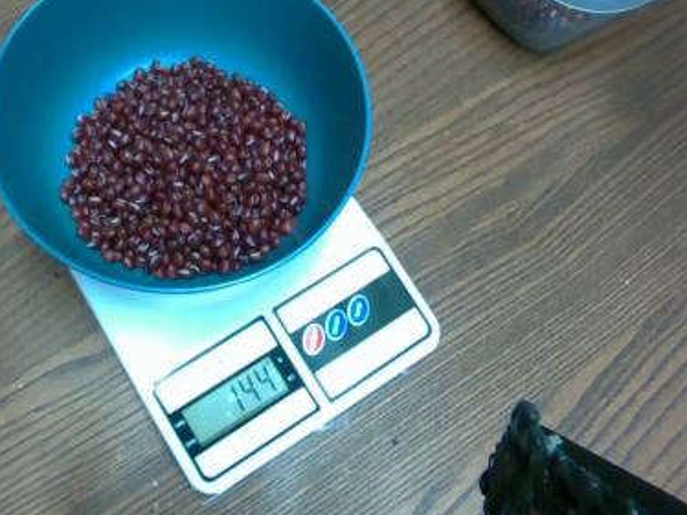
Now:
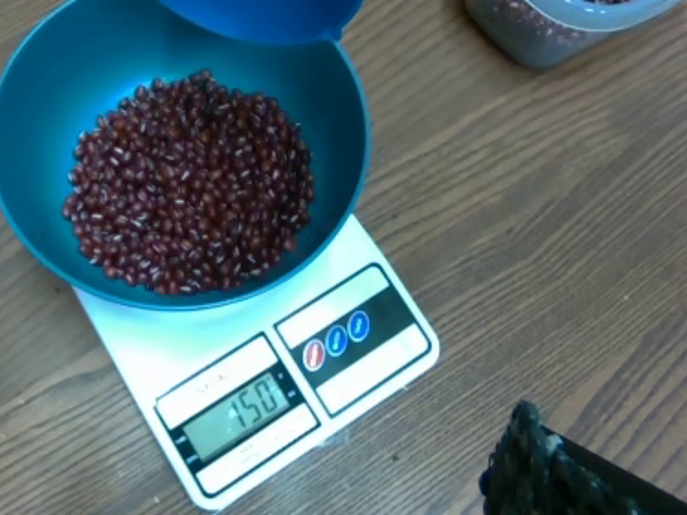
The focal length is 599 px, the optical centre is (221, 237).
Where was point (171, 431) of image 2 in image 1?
[170, 415]
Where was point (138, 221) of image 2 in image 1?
[137, 204]
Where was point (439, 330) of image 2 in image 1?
[439, 314]
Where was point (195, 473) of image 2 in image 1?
[194, 457]
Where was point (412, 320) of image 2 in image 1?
[412, 305]
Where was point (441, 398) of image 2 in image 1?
[441, 382]
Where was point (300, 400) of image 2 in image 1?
[299, 384]
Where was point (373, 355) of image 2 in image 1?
[373, 340]
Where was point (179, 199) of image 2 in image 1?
[177, 182]
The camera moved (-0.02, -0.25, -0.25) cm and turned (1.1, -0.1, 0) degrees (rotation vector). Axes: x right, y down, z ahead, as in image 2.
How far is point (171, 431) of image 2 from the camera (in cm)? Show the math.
Same point in image 1: (170, 415)
Lens distortion: small
With the camera's turn undone = (170, 415) rotated by (-1.1, 0.1, 0) degrees = (171, 428)
Parallax in y = 428 - 431 = -3 px, too small to triangulate
Depth ~ 29.9 cm
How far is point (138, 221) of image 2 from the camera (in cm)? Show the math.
Same point in image 1: (137, 204)
Lens distortion: small
With the camera's turn undone = (137, 204) rotated by (-1.1, 0.1, 0) degrees = (138, 216)
Parallax in y = 216 - 221 = -5 px, too small to triangulate
Depth ~ 30.0 cm
